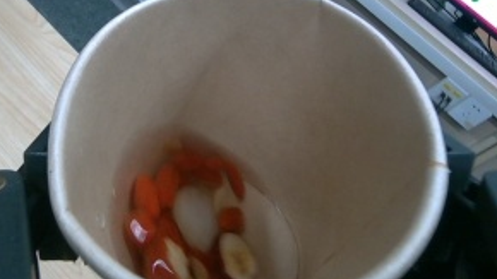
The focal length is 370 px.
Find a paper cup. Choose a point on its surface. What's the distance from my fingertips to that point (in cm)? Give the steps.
Where the fingertips would meet: at (227, 107), depth ≈ 11.2 cm
Paper cup: at (247, 137), depth ≈ 13.3 cm
Forward = object depth − fingertip depth = 13.3 − 11.2 = 2.1 cm
Right of the fingertips ≈ 0.9 cm
Down from the fingertips ≈ 1.2 cm
Distance = √(forward² + right² + down²) = √(2.1² + 0.9² + 1.2²) = 2.6 cm
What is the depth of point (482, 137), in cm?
117.0
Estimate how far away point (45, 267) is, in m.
0.306
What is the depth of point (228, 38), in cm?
10.6
